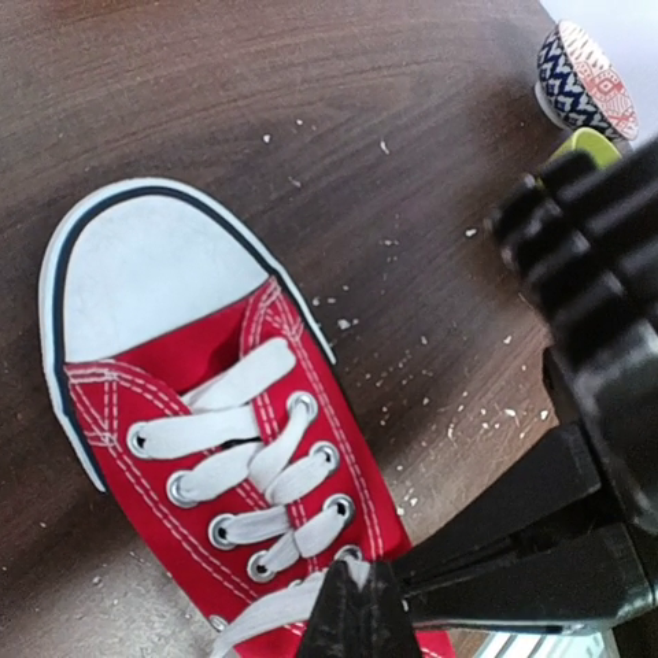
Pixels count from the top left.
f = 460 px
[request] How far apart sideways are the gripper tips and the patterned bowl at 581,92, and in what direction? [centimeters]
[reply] 16.2 cm to the right.
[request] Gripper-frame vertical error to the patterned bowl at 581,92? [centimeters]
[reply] 14.0 cm up.
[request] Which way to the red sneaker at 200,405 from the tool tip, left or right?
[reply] Left.
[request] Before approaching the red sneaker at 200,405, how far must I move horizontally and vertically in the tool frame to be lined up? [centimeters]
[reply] 4.2 cm to the left, 2.3 cm up.
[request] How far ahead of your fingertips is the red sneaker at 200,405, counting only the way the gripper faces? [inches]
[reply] 1.5 in.
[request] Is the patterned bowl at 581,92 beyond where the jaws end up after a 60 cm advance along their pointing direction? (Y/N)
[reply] N.
